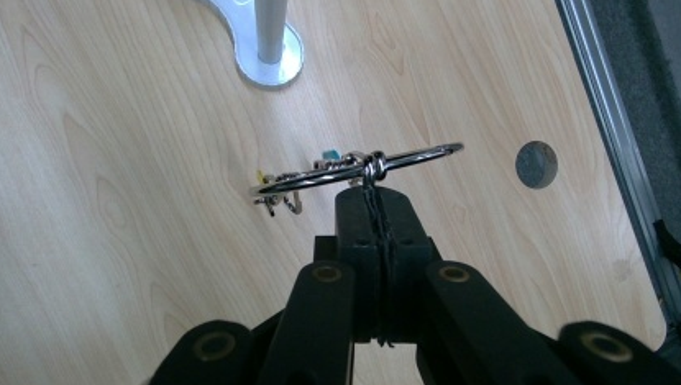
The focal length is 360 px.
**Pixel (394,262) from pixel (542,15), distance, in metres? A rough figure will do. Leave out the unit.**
0.40

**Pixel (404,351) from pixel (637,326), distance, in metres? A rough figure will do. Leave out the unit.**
0.27

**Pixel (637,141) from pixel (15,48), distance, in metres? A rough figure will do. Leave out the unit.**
1.39

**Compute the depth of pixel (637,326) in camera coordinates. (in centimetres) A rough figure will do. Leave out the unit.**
40

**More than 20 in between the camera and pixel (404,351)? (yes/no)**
no

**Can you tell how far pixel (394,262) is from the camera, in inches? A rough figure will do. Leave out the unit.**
3

